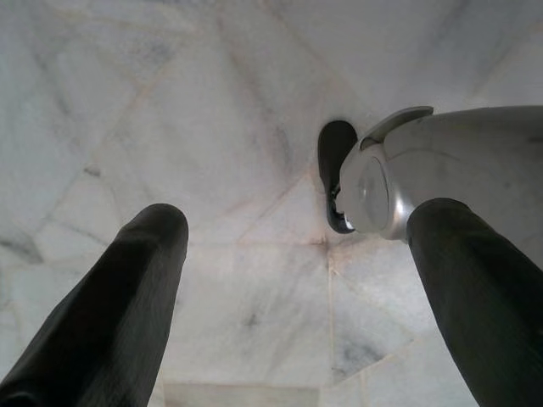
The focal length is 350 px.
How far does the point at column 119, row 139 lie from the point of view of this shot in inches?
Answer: 23.2
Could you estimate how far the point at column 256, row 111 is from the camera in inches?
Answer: 22.2
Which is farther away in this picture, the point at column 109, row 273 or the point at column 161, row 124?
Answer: point at column 161, row 124
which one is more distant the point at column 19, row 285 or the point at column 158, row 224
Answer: point at column 19, row 285
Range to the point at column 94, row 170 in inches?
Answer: 23.9
